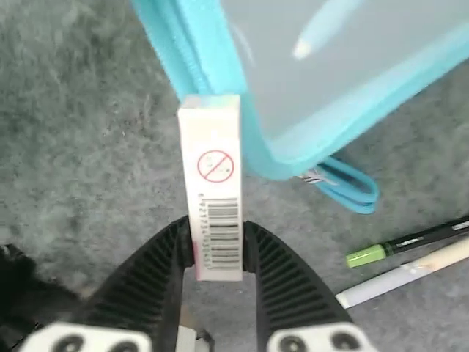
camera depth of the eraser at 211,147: 10 cm
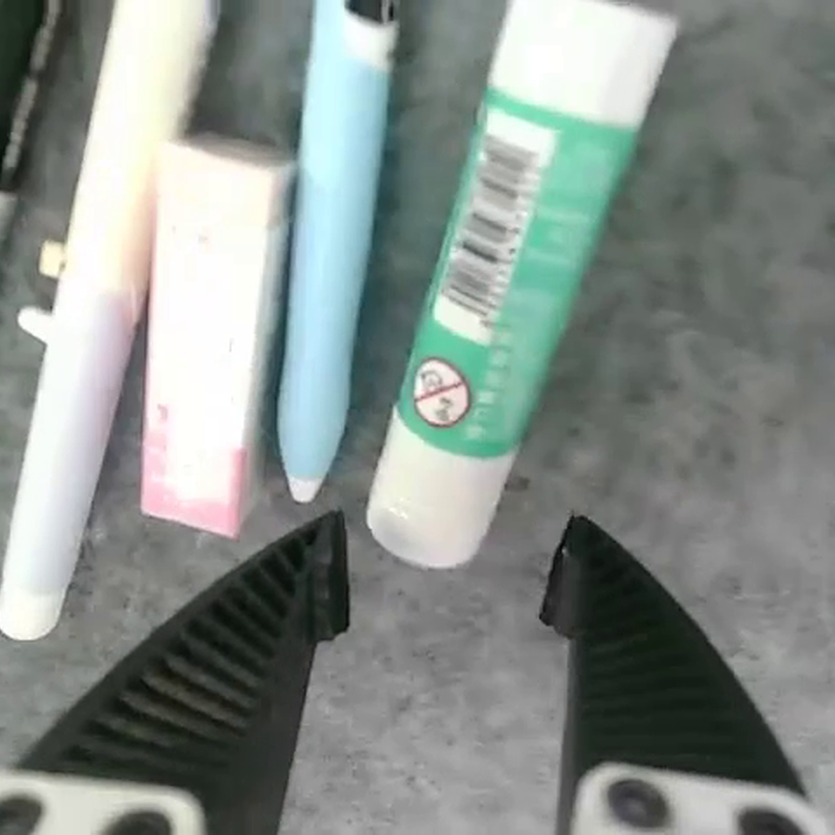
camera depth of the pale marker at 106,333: 12 cm
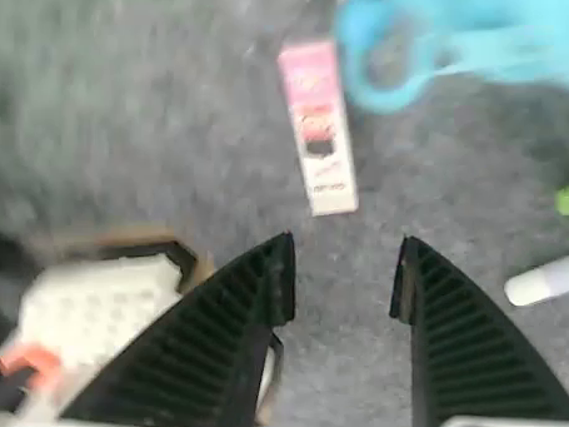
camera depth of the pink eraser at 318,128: 18 cm
